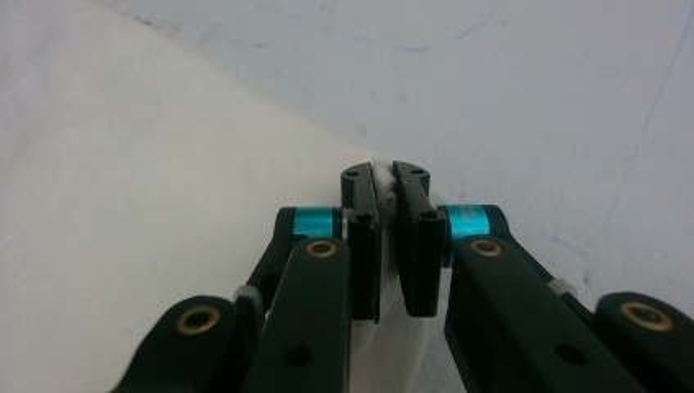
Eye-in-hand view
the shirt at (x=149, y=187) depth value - 13 centimetres
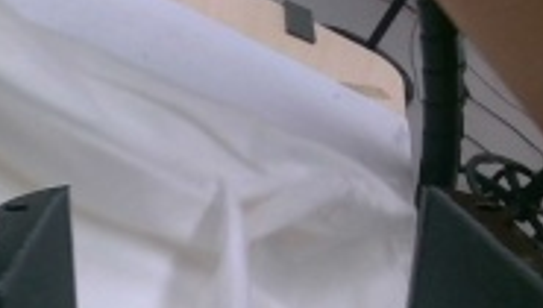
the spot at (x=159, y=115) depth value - 25 centimetres
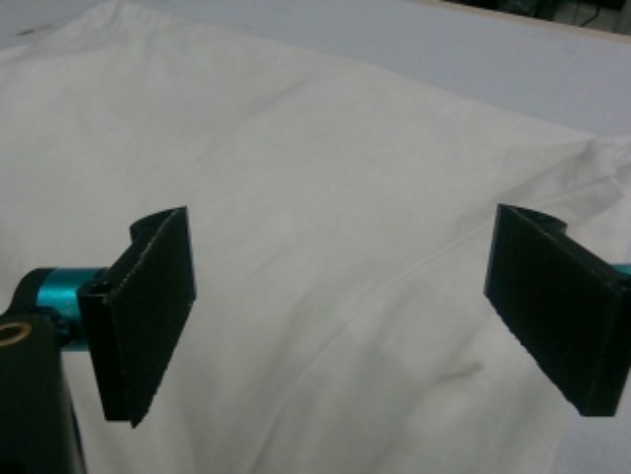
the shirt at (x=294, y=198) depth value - 21 centimetres
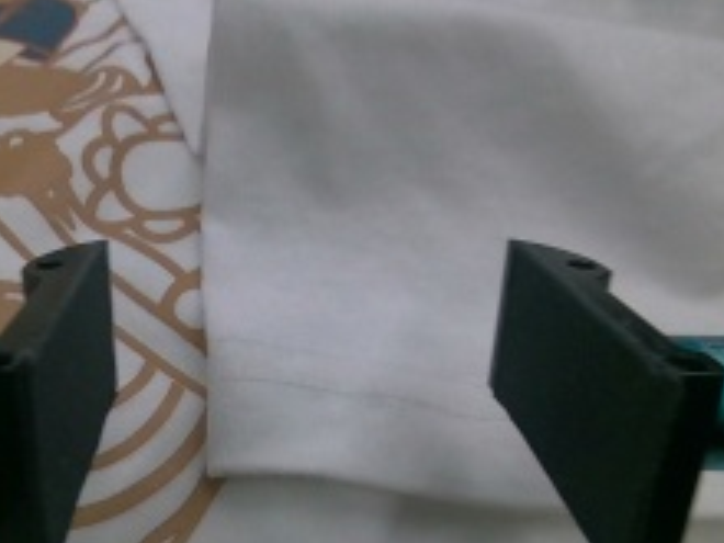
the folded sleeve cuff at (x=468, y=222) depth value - 15 centimetres
